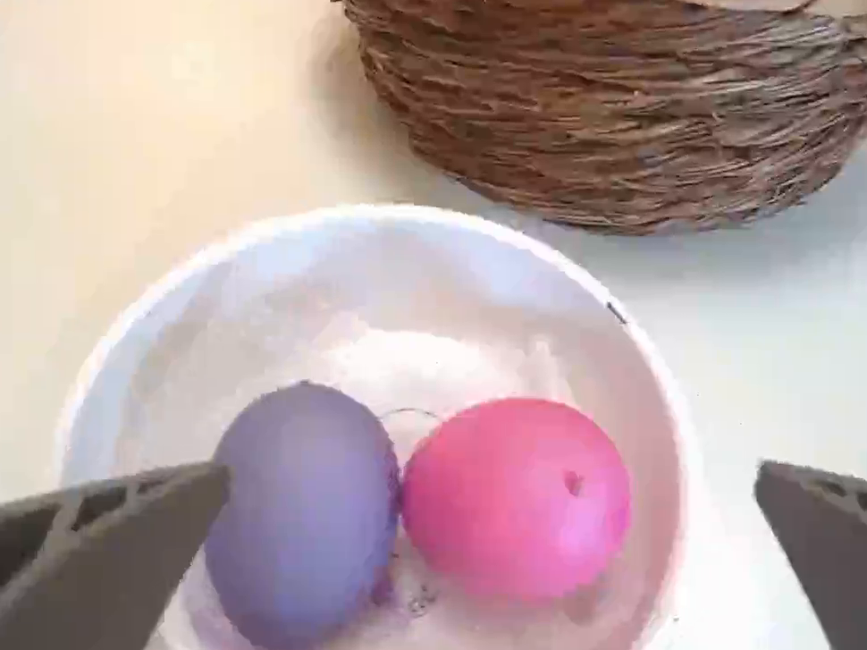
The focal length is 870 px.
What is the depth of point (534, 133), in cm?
25.8
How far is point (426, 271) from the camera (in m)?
0.230
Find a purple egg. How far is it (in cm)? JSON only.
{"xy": [299, 527], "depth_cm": 16.6}
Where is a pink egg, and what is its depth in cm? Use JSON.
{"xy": [511, 498], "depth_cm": 16.1}
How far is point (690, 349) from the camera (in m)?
0.265
